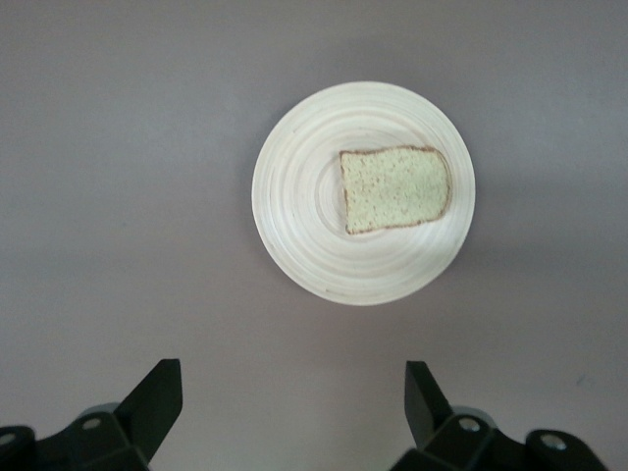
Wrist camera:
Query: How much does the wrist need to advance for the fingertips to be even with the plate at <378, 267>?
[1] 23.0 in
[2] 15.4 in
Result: 2
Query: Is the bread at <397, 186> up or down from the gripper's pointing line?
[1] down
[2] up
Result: 2
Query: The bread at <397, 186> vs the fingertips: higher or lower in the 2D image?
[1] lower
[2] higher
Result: 2
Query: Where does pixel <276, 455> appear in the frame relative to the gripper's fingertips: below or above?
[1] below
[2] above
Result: 1
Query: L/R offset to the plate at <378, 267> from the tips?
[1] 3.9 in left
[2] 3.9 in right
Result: 2
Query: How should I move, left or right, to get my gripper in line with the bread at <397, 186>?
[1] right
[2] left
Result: 1
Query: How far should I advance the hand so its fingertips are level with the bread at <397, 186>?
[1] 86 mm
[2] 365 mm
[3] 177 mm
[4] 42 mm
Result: 2
